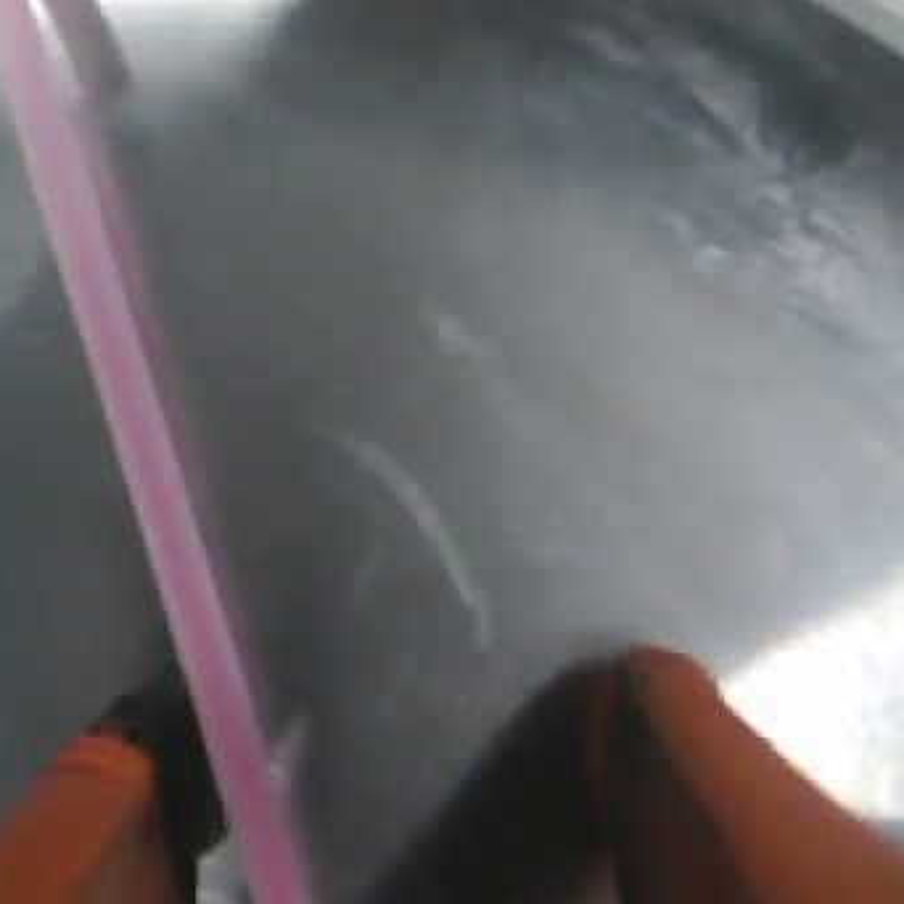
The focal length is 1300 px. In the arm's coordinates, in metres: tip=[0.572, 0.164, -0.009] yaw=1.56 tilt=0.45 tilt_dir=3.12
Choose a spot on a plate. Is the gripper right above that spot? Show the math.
Plate: at (738, 244)
Spot straight below the gripper: (385, 769)
Error right in the image ≈ 0.034 m
Error up in the image ≈ 0.052 m
Image right, in the arm's axes = (cos(yaw), sin(yaw)) = (cos(1.56), sin(1.56)) = (0.011, 1.000)
Image up, in the arm's axes = (-sin(yaw), cos(yaw)) = (-1.000, 0.011)
Move = error right × image right + error up × image up = 0.034 × (0.011, 1.000) + 0.052 × (-1.000, 0.011) = (-0.052, 0.035) m
Target = tip + move = (0.572, 0.164) + (-0.052, 0.035) = (0.520, 0.199) m
Distance to move = √((-0.052)² + 0.035²) = 0.063 m
Lined up (within 0.02 m)? 0.063 ≥ 0.02, so no
